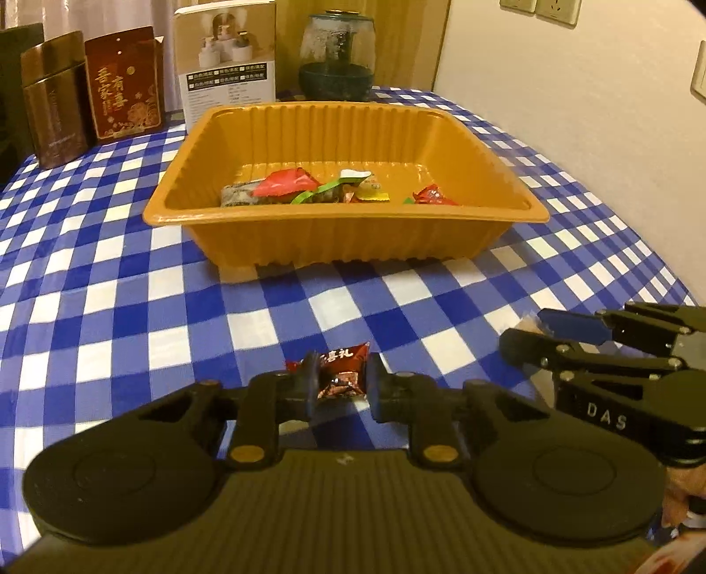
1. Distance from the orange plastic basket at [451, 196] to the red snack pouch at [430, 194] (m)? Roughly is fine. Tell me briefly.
Around 0.04 m.
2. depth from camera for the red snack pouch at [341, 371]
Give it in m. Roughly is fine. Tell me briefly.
Approximately 0.15 m.
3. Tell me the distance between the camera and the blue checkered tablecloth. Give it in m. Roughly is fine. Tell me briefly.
Maybe 0.19 m.
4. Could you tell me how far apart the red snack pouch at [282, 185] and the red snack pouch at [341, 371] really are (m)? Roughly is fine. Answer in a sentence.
The distance is about 0.16 m.
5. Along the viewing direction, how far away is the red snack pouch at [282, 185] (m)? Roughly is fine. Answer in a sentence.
It's about 0.24 m away.
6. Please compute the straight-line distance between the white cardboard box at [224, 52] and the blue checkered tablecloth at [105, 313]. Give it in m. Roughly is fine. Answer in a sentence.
The distance is about 0.36 m.
